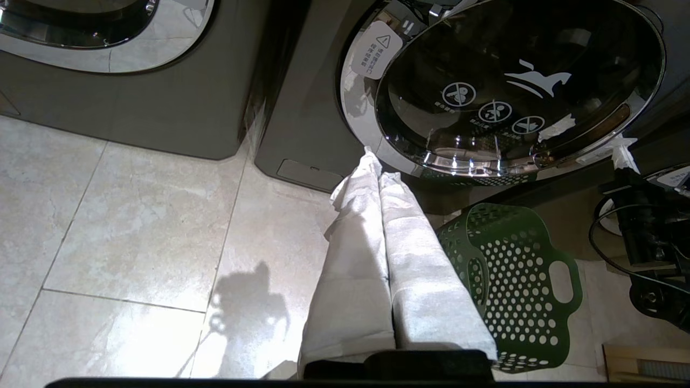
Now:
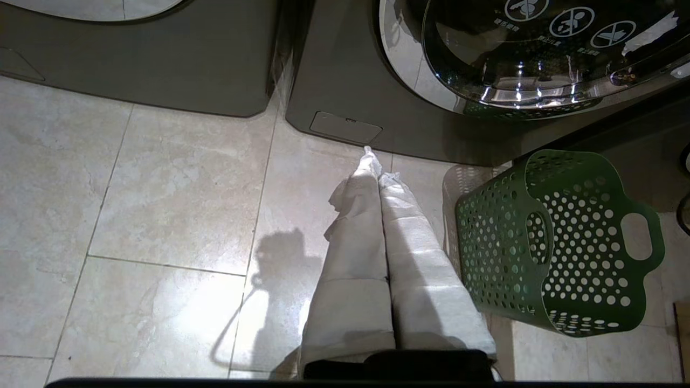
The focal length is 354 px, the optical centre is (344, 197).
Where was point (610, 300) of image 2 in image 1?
[542, 340]
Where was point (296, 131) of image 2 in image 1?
[263, 175]
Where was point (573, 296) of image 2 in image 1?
[512, 336]
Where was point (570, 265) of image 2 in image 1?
[509, 307]
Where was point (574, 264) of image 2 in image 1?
[512, 306]
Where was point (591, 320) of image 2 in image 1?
[526, 358]
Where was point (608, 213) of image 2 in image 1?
[539, 260]
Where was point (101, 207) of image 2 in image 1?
[63, 240]
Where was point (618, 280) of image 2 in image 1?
[548, 321]
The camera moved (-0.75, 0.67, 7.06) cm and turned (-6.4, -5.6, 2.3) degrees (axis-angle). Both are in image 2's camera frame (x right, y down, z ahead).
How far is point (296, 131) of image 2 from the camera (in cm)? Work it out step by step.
Match in image 1: (263, 175)
Lens distortion: small
Corrected for the turn = (263, 175) rotated by (6.4, 5.6, -2.3) degrees = (296, 138)
Shift in y = 138 - 131 = 7 px, too small to triangulate
Estimated depth: about 95.5 cm
